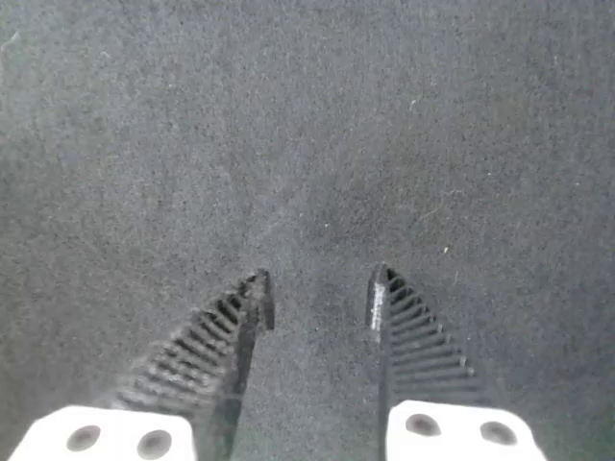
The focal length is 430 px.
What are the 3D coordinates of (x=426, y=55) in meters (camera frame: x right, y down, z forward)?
(0.033, -0.054, 0.134)

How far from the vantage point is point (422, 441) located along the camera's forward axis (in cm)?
7.2

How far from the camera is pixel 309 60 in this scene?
0.136 meters

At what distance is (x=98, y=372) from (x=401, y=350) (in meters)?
0.114

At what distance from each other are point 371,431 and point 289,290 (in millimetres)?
58

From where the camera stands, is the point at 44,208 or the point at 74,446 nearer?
the point at 74,446

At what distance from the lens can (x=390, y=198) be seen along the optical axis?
140 millimetres

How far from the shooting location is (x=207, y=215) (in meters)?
0.143

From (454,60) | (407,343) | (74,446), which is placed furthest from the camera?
(454,60)

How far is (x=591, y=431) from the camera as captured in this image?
148mm

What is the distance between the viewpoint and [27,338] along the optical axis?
0.500 ft

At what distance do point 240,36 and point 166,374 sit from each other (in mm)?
101

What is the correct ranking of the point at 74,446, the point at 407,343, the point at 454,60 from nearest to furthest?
the point at 74,446 → the point at 407,343 → the point at 454,60

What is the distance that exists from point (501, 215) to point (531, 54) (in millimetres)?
50

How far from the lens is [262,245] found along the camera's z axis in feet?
0.473

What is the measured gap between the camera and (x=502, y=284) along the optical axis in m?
0.143

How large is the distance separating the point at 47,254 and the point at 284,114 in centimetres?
9.3

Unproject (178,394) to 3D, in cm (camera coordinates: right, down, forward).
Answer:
(-2.7, 3.2, 8.5)

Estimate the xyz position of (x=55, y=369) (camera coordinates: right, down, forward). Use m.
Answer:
(-0.093, 0.049, 0.153)

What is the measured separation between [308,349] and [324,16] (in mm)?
108

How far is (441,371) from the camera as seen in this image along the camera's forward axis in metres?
0.090

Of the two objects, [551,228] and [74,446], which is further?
[551,228]

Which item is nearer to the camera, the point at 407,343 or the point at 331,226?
the point at 407,343
